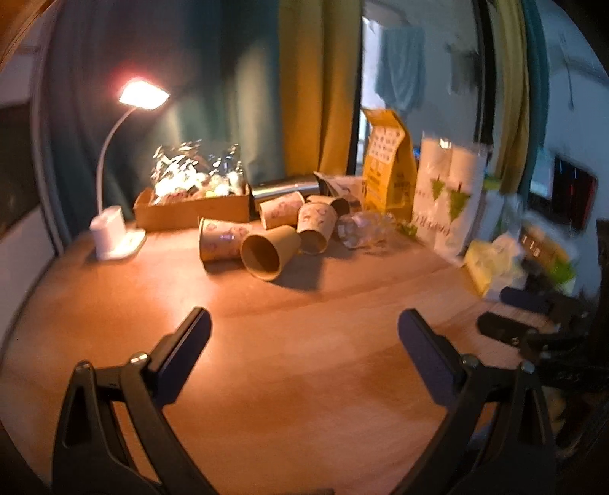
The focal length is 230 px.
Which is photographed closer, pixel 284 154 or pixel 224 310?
pixel 224 310

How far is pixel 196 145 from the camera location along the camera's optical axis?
463 mm

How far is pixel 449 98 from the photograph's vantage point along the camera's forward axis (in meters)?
1.432

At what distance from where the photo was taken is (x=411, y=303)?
0.983ft

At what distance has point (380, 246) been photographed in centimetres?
43.4

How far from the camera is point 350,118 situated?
1.674 feet

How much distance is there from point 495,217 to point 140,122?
0.829 metres

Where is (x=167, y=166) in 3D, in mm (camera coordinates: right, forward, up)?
(-296, 430, 178)

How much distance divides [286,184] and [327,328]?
1.156ft

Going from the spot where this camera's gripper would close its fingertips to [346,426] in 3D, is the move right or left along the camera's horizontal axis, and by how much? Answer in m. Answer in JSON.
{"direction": "right", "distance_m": 0.040}

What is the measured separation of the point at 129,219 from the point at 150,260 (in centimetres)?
20.9

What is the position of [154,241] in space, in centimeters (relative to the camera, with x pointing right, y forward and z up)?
(-30.0, 40.8, 1.3)

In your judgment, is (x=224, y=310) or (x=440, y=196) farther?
(x=440, y=196)

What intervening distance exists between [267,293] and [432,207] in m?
0.344

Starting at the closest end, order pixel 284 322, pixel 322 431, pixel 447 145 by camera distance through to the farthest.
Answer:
pixel 322 431 → pixel 284 322 → pixel 447 145

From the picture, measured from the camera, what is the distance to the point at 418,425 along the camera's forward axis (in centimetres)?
15.1

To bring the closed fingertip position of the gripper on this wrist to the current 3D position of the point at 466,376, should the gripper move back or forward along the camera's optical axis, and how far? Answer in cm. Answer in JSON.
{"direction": "back", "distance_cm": 7.2}

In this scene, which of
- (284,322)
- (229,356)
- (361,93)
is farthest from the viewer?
(361,93)

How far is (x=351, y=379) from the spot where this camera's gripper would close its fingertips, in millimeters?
132

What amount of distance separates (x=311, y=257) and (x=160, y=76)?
511 mm

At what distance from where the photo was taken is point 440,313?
0.278m

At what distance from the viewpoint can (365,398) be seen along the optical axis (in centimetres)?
18.4

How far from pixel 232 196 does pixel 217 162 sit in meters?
0.117

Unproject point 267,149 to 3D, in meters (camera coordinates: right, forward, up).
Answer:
(-0.078, 0.491, 0.220)

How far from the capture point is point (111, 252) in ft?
1.098

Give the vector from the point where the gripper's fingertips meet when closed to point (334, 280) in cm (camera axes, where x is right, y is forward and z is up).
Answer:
(4.8, 21.3, -1.4)

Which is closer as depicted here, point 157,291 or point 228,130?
point 157,291
